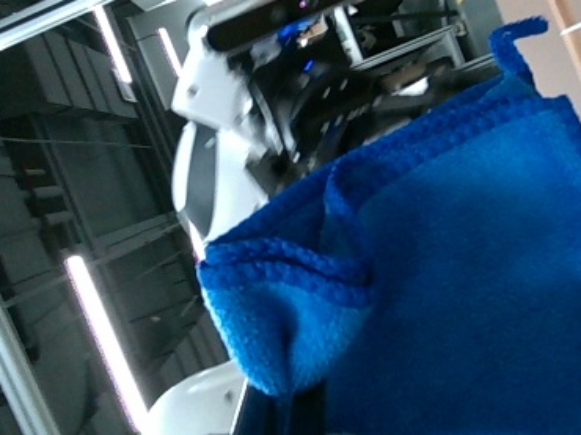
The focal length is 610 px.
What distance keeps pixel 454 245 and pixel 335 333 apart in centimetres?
4.4

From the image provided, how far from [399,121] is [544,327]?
0.15 m

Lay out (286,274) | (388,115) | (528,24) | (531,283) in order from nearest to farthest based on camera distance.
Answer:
(286,274)
(531,283)
(528,24)
(388,115)

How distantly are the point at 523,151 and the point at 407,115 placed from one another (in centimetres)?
12.9

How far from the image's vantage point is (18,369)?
1.19 m

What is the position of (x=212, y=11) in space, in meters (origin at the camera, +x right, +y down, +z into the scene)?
(-0.040, -0.106, 0.310)

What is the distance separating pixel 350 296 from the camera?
144 millimetres

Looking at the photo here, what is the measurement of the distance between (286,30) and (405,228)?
0.583ft

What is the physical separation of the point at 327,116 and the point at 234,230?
6.13 inches

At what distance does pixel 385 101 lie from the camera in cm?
30.0

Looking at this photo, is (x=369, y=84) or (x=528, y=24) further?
(x=369, y=84)

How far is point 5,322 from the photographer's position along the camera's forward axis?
1.21 meters

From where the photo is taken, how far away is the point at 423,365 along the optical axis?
15.8cm

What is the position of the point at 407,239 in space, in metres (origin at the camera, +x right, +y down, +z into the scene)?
(0.032, 0.006, 0.166)

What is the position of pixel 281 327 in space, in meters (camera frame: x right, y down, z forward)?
(-0.002, 0.026, 0.146)

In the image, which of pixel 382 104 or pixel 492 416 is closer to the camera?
pixel 492 416

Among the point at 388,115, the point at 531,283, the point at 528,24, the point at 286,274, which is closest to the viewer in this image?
the point at 286,274

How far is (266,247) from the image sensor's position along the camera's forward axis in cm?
14.5

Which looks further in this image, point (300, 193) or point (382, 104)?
point (382, 104)

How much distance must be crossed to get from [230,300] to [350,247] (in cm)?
3.2

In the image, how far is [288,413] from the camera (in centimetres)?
14.1

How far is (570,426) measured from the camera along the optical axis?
0.15 m

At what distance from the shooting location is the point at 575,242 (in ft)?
0.54
